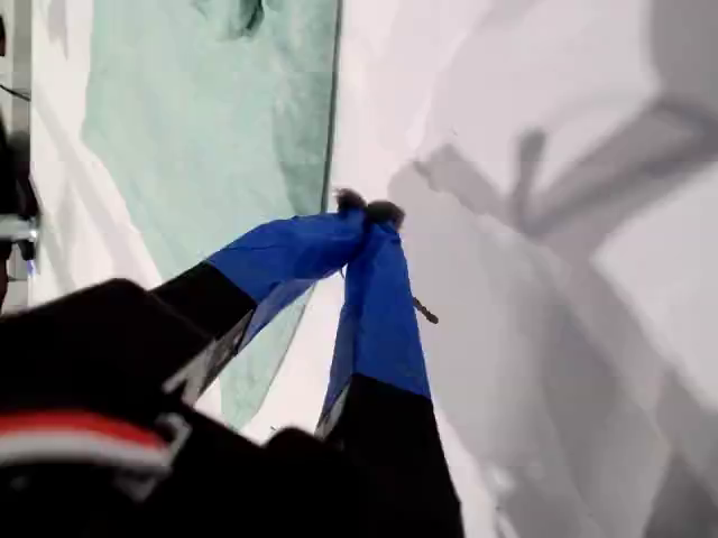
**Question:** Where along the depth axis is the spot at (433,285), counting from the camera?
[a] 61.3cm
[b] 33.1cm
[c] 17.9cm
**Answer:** [c] 17.9cm

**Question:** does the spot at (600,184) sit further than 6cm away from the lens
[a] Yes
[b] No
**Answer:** [a] Yes

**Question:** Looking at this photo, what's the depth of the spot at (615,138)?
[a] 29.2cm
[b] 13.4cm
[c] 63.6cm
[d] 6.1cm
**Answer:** [b] 13.4cm

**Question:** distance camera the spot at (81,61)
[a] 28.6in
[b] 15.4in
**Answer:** [b] 15.4in

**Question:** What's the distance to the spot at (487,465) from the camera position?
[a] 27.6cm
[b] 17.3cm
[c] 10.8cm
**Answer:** [b] 17.3cm

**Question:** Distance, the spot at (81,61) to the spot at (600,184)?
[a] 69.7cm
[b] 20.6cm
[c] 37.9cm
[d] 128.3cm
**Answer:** [c] 37.9cm

